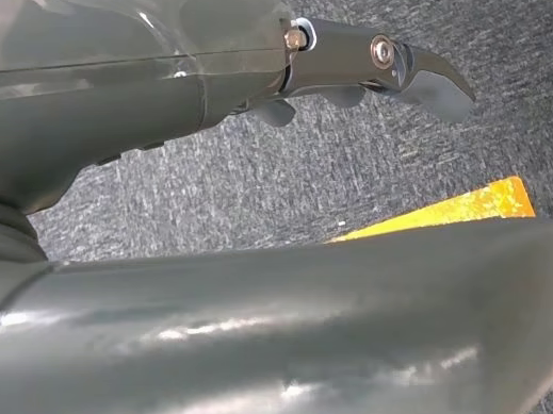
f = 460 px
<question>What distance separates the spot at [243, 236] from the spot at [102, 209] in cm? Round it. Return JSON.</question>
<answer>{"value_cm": 31}</answer>
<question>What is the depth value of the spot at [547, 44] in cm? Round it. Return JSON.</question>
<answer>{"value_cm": 66}</answer>
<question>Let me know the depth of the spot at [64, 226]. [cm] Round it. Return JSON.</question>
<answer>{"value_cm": 97}</answer>
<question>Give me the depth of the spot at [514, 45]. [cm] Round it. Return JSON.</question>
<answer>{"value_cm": 68}</answer>
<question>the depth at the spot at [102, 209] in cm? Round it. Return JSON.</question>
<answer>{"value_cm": 94}</answer>
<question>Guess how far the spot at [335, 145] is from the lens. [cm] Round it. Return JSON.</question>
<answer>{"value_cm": 77}</answer>
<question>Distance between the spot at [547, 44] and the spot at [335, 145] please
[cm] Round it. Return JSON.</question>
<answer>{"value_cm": 36}</answer>
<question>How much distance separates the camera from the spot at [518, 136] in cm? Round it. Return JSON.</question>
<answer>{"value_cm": 65}</answer>
